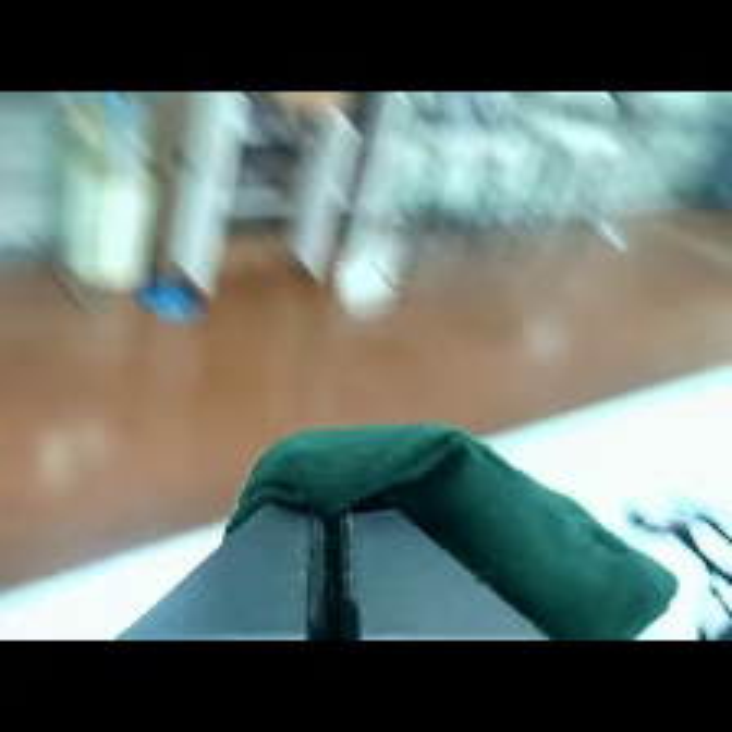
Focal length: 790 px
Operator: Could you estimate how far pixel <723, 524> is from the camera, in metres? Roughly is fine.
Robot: 1.15
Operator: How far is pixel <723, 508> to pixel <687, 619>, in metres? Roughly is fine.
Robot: 0.34
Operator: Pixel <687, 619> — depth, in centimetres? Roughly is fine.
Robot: 98
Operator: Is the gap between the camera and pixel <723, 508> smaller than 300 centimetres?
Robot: Yes
